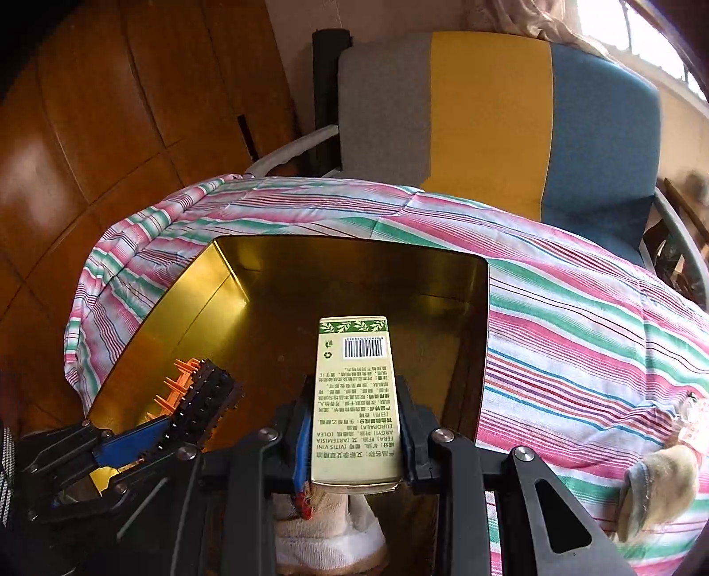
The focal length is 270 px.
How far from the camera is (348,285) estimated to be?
0.243m

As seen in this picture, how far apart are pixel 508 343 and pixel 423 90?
0.829m

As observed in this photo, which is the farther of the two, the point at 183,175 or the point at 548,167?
the point at 183,175

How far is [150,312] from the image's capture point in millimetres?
205

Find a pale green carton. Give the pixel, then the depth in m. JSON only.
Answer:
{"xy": [355, 390], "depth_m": 0.096}

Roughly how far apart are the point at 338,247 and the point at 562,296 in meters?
0.213

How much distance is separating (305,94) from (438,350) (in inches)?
58.98

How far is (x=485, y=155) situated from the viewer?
0.642 meters

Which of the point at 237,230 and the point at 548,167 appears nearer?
the point at 237,230

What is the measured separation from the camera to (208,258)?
26.1cm

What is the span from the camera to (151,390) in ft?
0.678

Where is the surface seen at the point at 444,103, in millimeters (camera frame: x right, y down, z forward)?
(272, -622, 607)

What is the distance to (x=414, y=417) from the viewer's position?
89mm

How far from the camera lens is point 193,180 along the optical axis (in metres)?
0.917

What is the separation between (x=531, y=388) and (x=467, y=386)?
0.056 m

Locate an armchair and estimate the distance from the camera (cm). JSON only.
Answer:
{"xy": [488, 115], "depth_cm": 55.7}

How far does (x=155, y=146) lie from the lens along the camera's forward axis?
2.291 feet

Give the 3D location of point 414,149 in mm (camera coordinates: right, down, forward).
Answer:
(197, -531, 767)

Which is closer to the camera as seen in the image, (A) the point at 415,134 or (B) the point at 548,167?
(B) the point at 548,167
